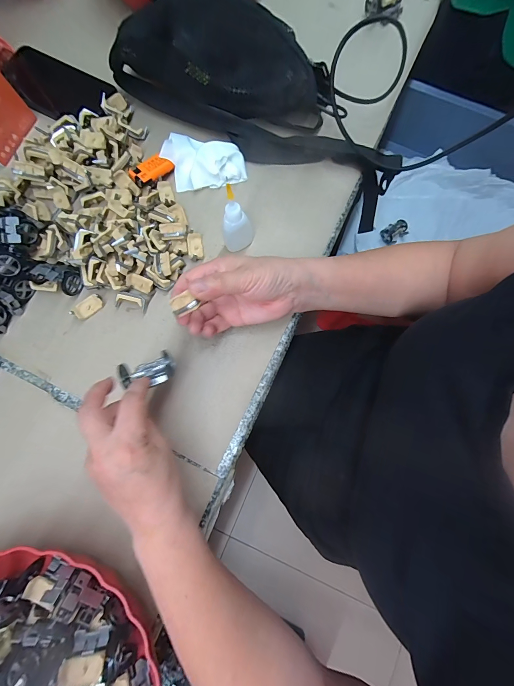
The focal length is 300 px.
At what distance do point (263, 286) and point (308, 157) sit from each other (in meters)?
0.227

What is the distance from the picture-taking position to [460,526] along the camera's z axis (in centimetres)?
16.0

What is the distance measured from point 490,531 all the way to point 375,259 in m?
0.251

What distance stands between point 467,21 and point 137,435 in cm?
91.8

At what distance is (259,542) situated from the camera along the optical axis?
96.1cm

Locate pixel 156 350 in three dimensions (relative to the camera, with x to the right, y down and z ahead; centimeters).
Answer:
(-11.6, 0.8, 34.2)

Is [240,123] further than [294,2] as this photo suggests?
No

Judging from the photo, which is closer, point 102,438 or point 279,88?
point 102,438

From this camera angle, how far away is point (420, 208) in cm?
68.4

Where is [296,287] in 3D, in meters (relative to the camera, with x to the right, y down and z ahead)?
(0.039, -0.055, 0.291)

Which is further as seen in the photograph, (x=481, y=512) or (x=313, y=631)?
(x=313, y=631)

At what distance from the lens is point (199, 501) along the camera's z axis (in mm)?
305

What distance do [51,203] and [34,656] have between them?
46.6cm

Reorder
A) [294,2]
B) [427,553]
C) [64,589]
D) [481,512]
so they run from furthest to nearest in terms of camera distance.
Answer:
[294,2]
[64,589]
[427,553]
[481,512]

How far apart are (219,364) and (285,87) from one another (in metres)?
0.338

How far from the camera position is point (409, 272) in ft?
1.036

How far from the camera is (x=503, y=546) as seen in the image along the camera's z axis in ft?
0.458

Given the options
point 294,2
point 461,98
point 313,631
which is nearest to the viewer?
point 294,2

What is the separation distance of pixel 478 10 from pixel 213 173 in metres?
0.661

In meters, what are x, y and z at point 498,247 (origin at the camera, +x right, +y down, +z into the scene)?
(0.226, -0.089, 0.277)

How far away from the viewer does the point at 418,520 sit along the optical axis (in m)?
0.187

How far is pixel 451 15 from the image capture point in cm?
58.0

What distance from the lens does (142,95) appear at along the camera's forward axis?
389 mm
